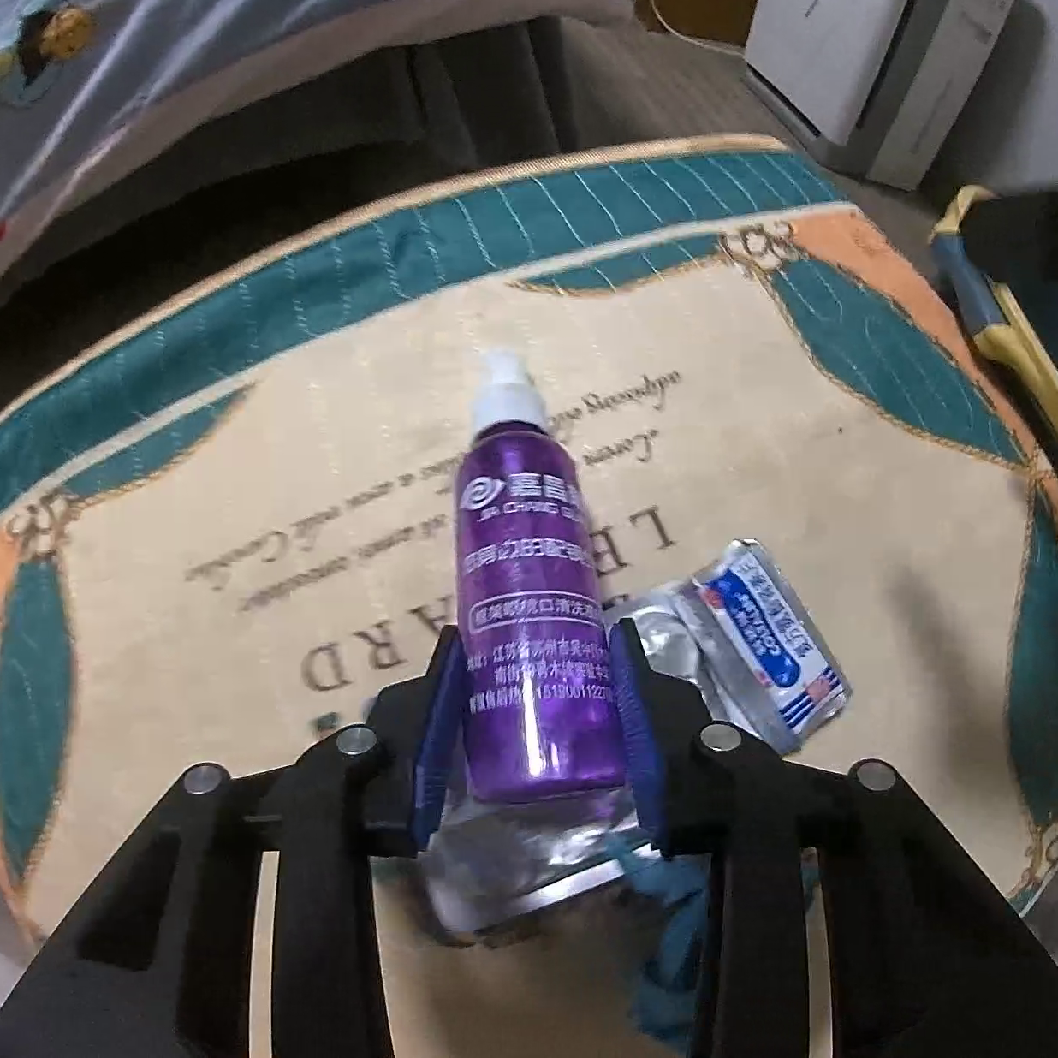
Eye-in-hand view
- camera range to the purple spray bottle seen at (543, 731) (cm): 9.6
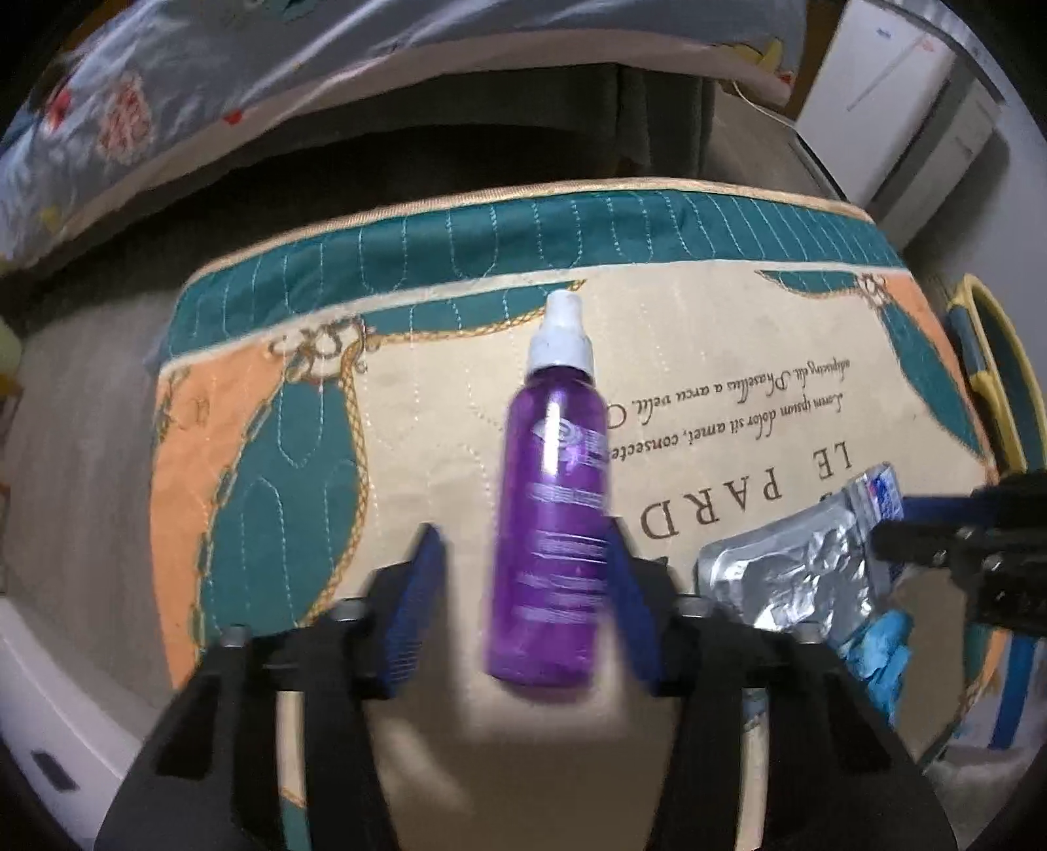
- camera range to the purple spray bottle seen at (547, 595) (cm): 10.2
